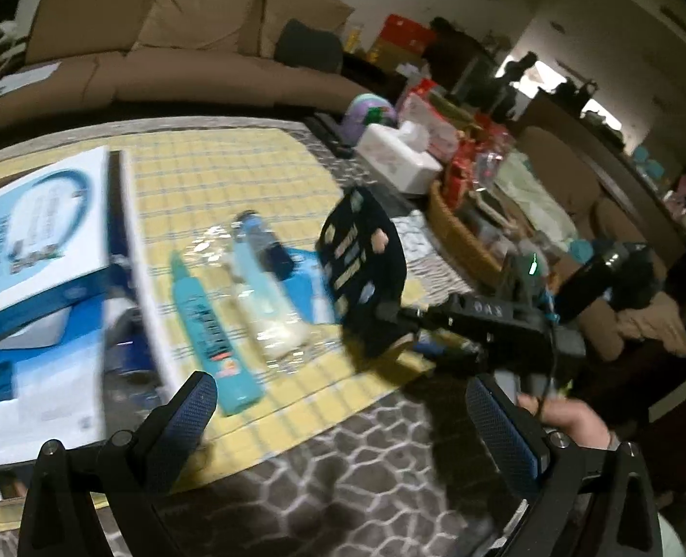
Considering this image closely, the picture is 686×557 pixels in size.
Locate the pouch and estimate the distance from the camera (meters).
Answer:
[362,263], 0.293 meters

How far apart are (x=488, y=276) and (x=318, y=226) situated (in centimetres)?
29.0

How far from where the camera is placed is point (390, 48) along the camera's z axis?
1.55m

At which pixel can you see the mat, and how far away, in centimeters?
[227,170], 41.9 centimeters

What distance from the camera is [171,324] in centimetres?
23.5

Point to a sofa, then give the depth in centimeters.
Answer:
[173, 59], 77.0 centimeters

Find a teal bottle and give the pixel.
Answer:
(212,316)

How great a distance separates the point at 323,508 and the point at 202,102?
3.698 feet

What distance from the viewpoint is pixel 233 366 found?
0.21m

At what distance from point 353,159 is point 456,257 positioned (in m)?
0.32

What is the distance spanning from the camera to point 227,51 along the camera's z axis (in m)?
1.04

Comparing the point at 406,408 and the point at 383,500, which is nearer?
the point at 383,500

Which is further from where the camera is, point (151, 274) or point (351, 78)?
point (351, 78)

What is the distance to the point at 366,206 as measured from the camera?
28.7 centimetres

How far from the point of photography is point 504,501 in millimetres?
239

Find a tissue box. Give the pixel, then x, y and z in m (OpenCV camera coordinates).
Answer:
(402,156), at (0.117, -0.243, 0.551)

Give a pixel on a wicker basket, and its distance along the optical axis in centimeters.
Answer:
[454, 219], 46.9 centimeters

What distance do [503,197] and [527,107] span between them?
40.48 inches

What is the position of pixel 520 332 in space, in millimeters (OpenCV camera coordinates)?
(133, 40, 193)

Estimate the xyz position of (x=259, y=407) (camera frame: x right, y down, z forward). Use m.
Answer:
(-0.069, 0.106, 0.224)

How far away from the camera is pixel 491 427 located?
0.08 m

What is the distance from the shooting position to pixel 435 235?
0.52 m

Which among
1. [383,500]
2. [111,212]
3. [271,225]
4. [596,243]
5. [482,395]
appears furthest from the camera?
[596,243]
